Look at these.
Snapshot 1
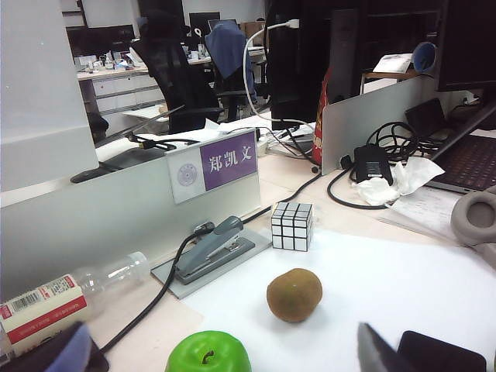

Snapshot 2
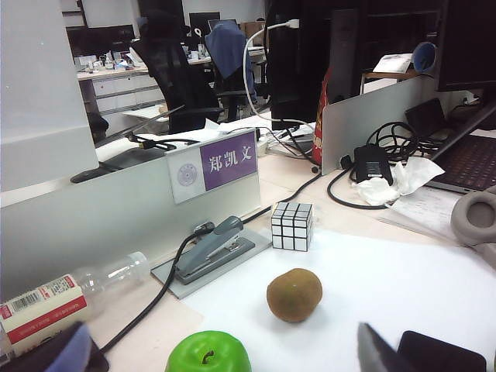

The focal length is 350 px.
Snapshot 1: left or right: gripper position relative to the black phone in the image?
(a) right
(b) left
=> (b)
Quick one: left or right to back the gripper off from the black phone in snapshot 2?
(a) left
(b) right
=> (a)
